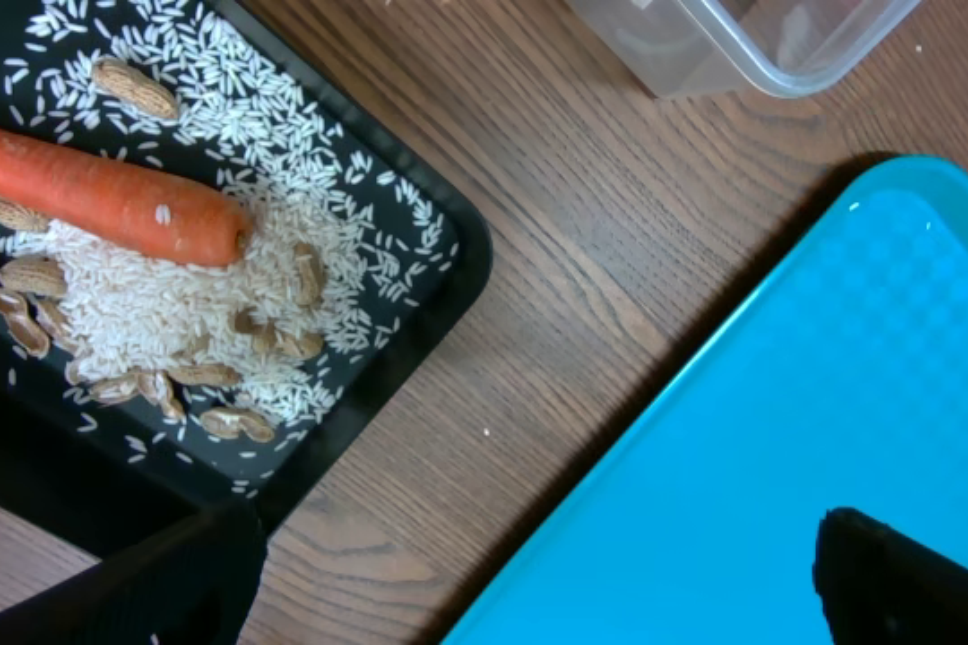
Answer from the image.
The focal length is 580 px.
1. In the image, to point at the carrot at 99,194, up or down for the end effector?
up
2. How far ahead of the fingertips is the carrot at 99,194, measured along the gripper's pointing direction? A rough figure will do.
5in
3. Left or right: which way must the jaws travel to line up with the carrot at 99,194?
left
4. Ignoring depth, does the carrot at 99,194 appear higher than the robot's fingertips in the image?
yep
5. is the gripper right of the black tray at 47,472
yep
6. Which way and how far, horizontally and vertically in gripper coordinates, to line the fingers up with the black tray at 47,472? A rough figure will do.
left: 7in, down: 3in
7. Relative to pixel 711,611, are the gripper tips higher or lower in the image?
higher
